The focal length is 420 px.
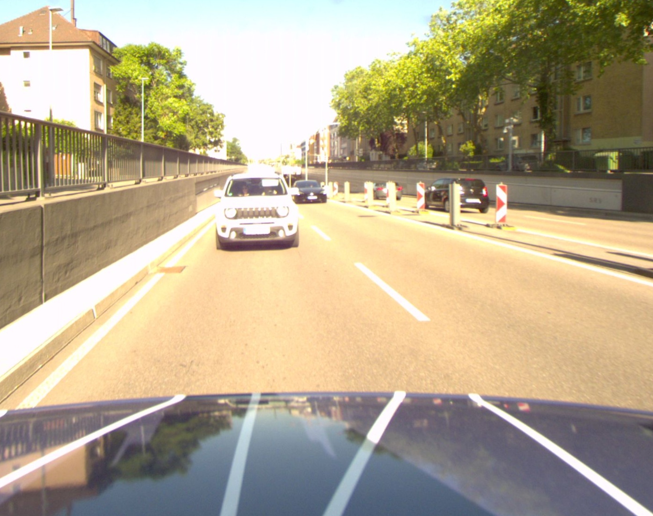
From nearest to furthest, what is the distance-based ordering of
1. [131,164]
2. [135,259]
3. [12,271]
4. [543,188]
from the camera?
1. [12,271]
2. [135,259]
3. [131,164]
4. [543,188]

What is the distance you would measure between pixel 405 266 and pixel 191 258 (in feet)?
14.0

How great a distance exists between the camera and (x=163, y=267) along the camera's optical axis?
7869 mm

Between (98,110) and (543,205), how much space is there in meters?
37.9

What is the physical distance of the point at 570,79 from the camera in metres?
39.7

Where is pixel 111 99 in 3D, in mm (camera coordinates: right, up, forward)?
(-23542, 16988, 40963)

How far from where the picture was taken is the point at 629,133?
115ft

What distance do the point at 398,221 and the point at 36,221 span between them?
475 inches

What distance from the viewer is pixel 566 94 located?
40.1 metres

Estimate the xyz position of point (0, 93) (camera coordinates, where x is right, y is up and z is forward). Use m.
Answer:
(-31.43, 15.40, 34.29)

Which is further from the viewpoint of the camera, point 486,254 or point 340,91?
point 340,91

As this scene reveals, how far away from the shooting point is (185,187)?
1339cm

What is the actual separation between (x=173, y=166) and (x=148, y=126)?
1368 inches

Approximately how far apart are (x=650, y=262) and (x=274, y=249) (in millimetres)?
6871

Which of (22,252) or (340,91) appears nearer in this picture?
(22,252)

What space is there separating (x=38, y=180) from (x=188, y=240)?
6.14 m

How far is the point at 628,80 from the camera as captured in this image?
113 ft

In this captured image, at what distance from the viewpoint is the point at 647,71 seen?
33.0 metres

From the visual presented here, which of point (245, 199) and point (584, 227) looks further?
point (584, 227)

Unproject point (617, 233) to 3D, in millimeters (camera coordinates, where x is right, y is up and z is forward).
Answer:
(7592, 792, 12928)

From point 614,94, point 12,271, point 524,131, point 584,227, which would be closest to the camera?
point 12,271

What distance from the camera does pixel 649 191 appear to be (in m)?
17.4

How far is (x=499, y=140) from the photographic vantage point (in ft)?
171
